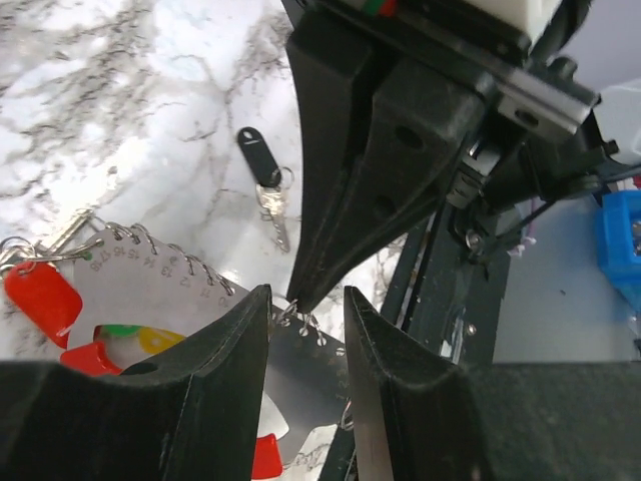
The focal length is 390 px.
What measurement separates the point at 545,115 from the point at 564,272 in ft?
1.92

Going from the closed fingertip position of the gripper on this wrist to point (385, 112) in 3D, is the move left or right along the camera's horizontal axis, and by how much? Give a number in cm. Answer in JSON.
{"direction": "right", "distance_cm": 2.0}

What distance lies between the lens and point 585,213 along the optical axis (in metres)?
0.70

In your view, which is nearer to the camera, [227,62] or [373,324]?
[373,324]

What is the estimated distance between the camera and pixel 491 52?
3.39 inches

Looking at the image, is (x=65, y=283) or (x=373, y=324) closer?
(x=373, y=324)

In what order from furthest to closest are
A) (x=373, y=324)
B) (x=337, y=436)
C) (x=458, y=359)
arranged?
(x=458, y=359) → (x=337, y=436) → (x=373, y=324)

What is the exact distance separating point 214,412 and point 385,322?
52 millimetres

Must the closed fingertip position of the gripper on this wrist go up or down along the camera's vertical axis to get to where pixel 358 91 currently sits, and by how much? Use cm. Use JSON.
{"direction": "up", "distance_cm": 5.5}

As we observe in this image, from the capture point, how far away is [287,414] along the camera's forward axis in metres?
0.18

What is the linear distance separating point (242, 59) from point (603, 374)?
321mm

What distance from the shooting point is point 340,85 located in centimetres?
9.2

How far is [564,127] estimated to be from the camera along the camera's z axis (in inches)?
3.34

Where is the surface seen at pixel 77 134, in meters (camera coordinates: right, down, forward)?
(-0.135, -0.061, 0.214)

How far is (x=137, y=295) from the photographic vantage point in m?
0.18

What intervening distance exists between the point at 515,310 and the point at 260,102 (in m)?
0.37

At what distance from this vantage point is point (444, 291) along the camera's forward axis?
38.8 cm

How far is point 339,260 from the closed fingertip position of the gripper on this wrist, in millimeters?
18

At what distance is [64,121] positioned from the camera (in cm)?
21.1

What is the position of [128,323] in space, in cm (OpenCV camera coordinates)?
(-9.1, 3.6, 18.3)

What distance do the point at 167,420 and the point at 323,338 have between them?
0.14 metres

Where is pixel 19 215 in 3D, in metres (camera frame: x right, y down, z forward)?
(-0.148, -0.014, 0.189)

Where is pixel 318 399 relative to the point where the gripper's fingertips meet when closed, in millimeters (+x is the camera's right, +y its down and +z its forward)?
(4, 53, 34)

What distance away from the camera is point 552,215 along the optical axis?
60.3 centimetres

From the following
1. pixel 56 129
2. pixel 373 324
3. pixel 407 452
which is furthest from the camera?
pixel 56 129

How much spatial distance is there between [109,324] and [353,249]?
0.12 m

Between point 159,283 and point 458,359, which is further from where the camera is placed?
point 458,359
